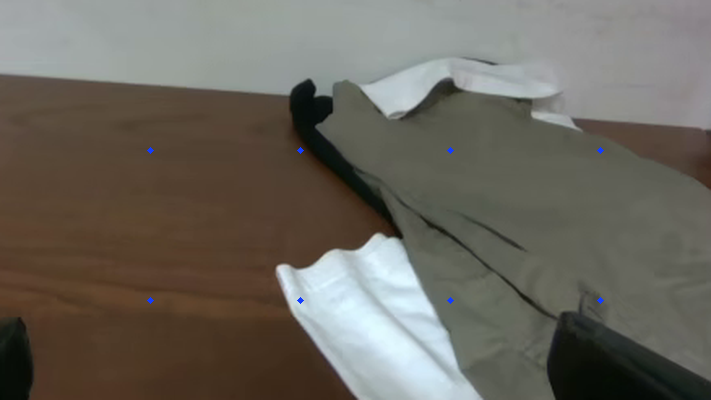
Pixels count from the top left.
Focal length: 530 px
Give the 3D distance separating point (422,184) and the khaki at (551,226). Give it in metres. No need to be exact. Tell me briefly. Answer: Around 0.10 metres.
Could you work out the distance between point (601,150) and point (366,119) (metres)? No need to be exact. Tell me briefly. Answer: Straight line: 0.23 metres.
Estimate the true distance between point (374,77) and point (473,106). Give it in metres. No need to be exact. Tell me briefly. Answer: It's about 0.12 metres.
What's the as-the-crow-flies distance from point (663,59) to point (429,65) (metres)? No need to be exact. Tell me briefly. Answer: 0.28 metres
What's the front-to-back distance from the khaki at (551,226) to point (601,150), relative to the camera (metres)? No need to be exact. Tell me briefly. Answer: Approximately 0.11 metres.
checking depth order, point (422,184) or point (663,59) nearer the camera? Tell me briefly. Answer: The nearer one is point (422,184).
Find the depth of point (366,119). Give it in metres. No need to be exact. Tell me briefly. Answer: It's roughly 0.53 metres from the lens.
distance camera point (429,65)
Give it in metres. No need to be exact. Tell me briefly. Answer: Estimated at 0.57 metres.
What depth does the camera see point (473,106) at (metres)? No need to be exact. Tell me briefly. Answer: 0.59 metres.
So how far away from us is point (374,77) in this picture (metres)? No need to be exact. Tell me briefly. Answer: Somewhere near 0.61 metres.
